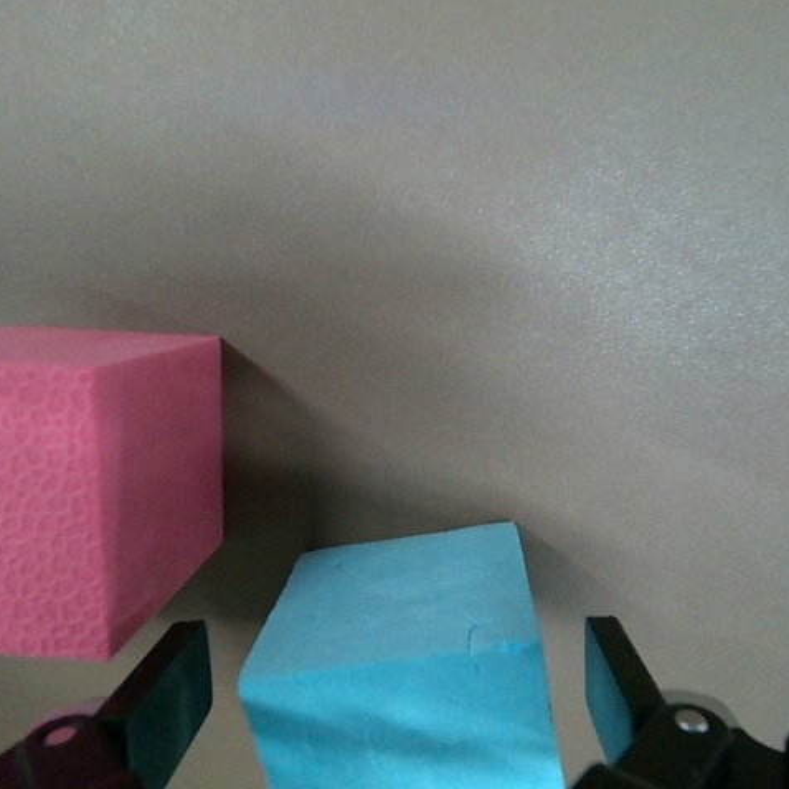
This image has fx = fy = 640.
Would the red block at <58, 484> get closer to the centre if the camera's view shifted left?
yes

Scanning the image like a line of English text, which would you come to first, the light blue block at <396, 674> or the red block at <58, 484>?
the red block

